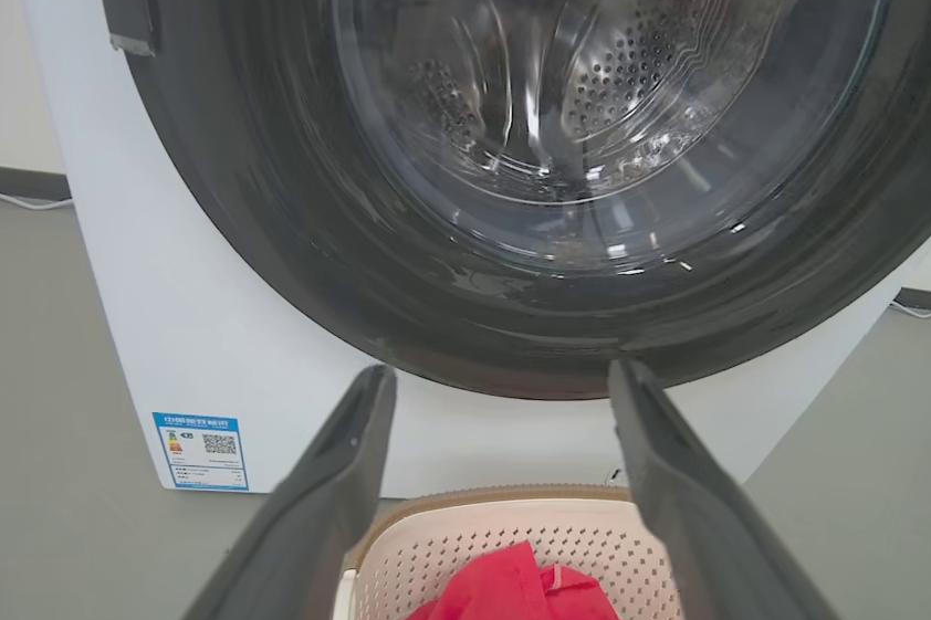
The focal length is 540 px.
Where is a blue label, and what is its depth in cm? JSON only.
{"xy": [200, 451], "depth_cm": 49.1}
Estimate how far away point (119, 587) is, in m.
0.467
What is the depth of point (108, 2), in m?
0.242
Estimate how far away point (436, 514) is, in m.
0.442
